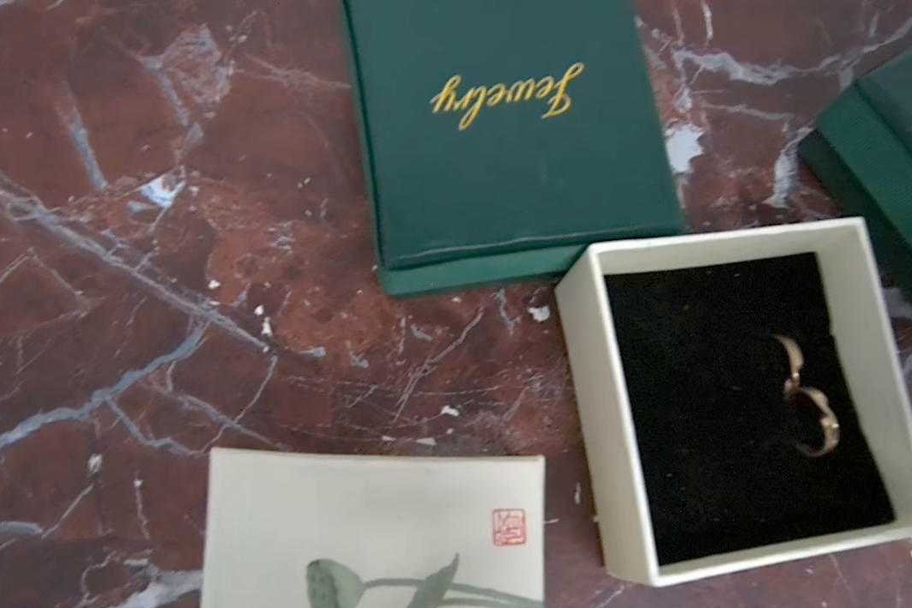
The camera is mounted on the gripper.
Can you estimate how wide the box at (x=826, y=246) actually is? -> 9.0 centimeters
